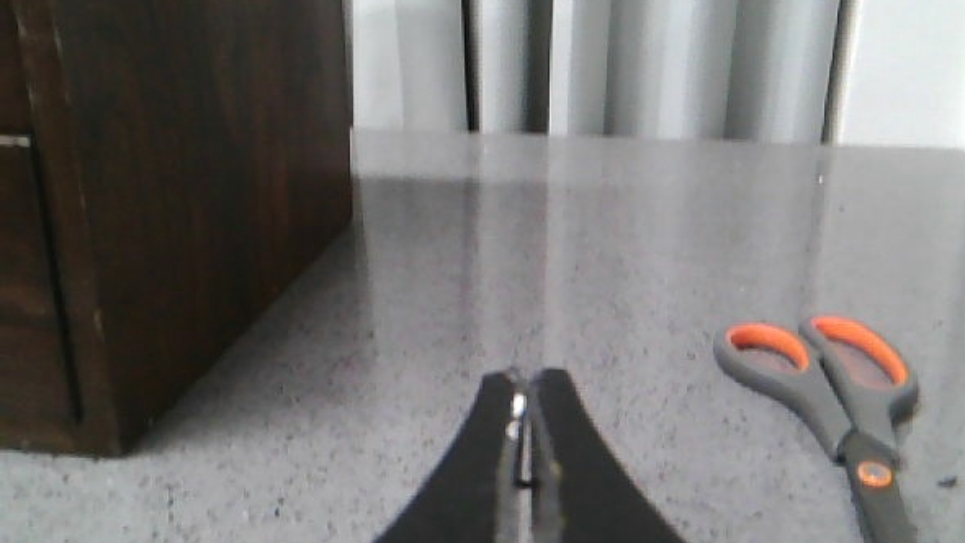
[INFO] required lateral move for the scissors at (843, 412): right
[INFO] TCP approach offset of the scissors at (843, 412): 156 mm
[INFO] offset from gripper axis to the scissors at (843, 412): right: 119 mm, down: 107 mm
